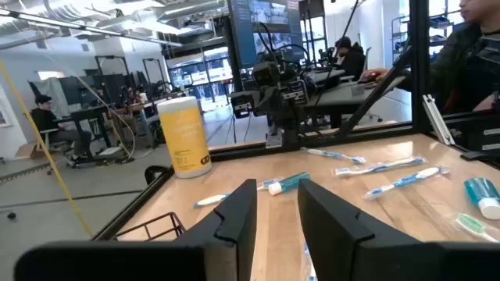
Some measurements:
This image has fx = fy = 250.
For the TCP to aim directly at the small blue bottle @ [480, 187], the required in-plane correction is 0.33 m right and 0.14 m down.
